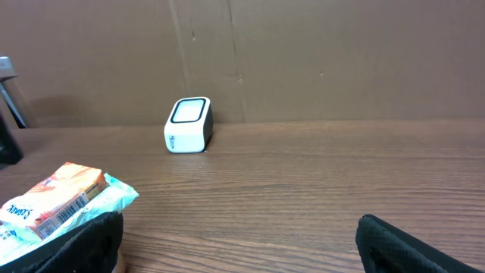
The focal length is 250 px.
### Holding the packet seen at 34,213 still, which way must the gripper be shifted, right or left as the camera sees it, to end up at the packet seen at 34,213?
Left.

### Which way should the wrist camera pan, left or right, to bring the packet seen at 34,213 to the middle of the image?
Left.

